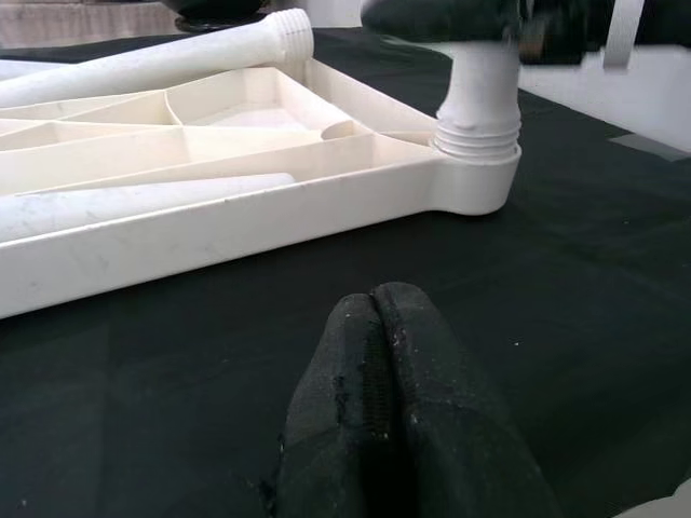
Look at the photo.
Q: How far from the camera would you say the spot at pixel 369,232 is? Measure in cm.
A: 26.9cm.
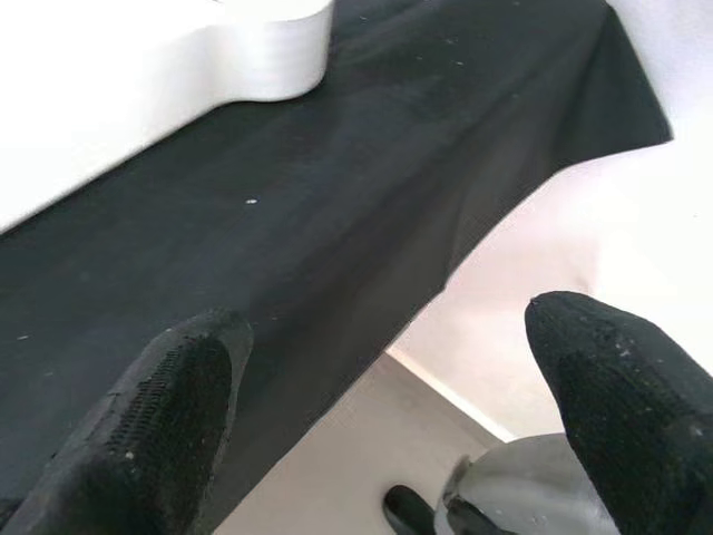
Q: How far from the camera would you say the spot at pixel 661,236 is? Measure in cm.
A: 40.4cm.
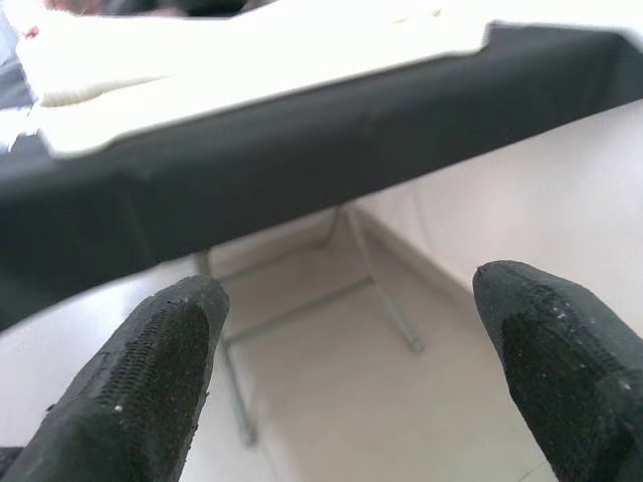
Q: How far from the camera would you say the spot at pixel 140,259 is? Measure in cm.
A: 35.2cm.
